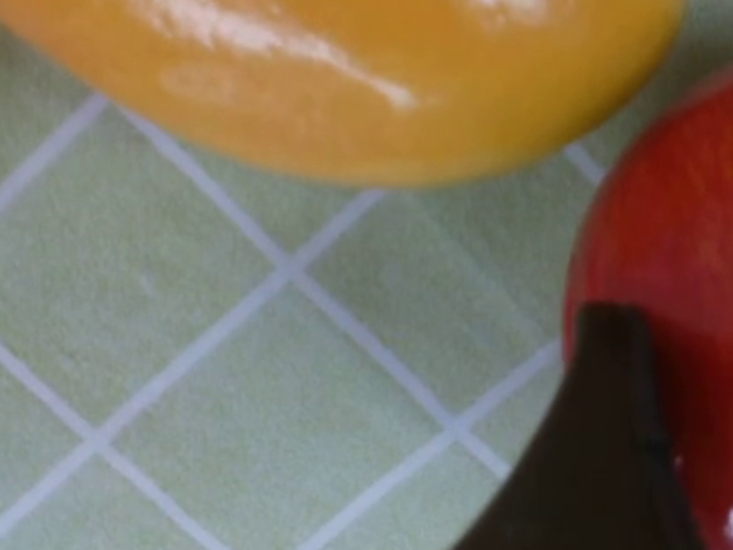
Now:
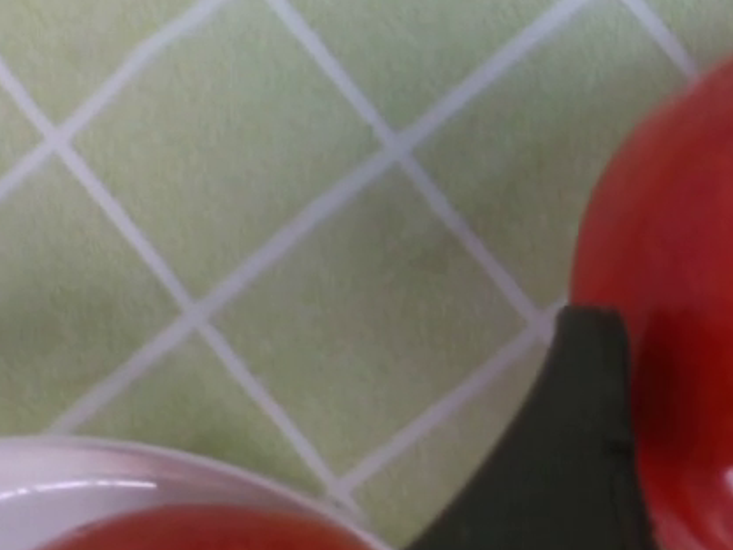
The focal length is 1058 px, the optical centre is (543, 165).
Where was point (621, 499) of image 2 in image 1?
on the gripper
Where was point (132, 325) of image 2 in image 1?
out of view
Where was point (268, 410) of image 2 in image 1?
out of view
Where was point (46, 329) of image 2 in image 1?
out of view
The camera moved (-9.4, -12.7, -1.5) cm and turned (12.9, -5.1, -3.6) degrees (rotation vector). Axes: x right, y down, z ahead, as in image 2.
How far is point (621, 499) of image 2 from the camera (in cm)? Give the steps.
In image 1: it moves with the camera, so can't triangulate
Depth ≈ 7.3 cm
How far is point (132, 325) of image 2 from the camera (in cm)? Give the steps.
In image 1: out of view, so can't triangulate
Depth ≈ 19.3 cm
